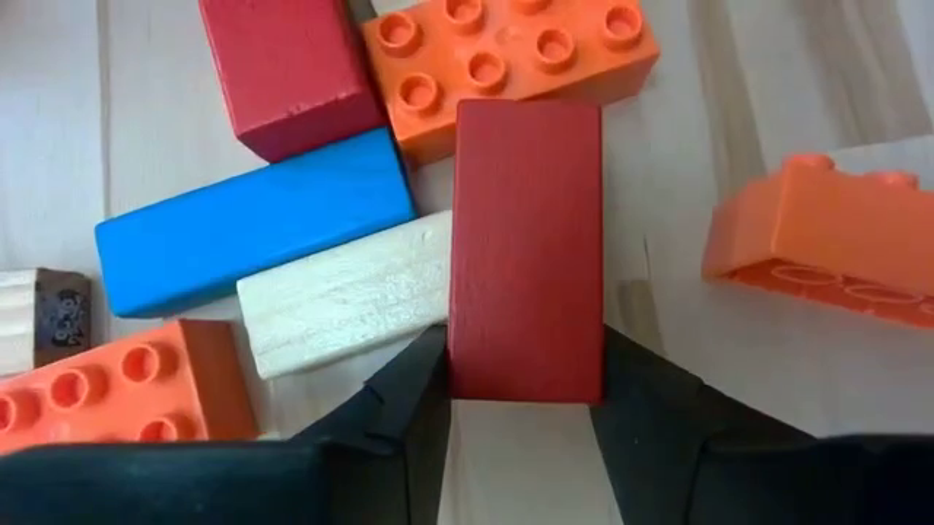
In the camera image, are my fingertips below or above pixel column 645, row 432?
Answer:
Above.
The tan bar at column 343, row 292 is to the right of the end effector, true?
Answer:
No.
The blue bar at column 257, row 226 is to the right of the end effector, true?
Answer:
No.
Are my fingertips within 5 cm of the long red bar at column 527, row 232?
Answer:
Yes.
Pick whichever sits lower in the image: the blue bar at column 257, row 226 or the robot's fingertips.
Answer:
The robot's fingertips.
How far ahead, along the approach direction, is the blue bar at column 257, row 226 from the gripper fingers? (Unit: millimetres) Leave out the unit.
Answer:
6
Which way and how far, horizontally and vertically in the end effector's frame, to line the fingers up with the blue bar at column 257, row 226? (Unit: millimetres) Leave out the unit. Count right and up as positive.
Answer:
-58, 28
